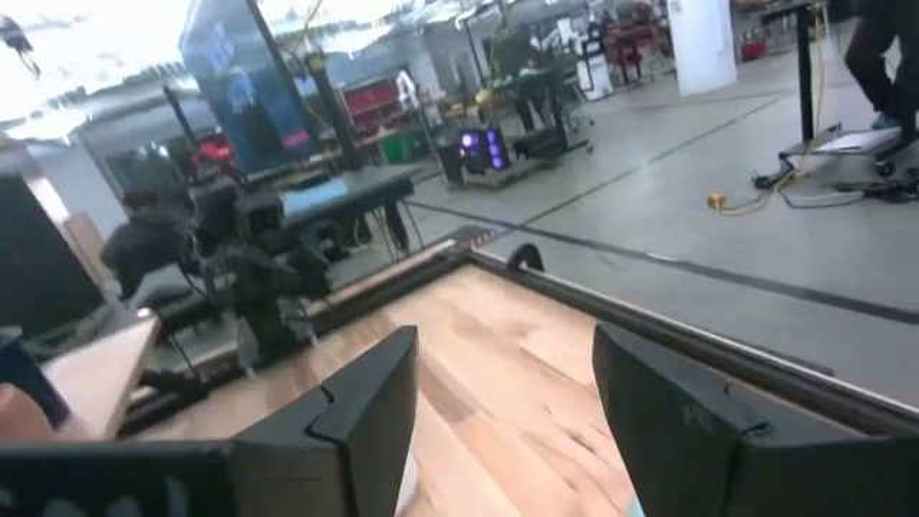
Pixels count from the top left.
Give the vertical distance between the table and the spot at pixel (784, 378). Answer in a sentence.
It's 1.8 centimeters up.

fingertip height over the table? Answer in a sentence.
I'd estimate 26.7 centimeters.

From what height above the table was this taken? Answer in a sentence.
The camera is at 32.7 centimeters.

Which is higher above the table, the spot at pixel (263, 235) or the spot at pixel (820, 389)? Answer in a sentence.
It's the spot at pixel (263, 235).

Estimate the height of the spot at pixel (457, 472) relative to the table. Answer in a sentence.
It's 0.0 centimeters up.

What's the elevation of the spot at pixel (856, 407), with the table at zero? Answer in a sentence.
It's 1.8 centimeters up.

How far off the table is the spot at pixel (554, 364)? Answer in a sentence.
It's 0.0 centimeters up.

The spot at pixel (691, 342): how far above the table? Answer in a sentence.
It's 1.6 centimeters up.

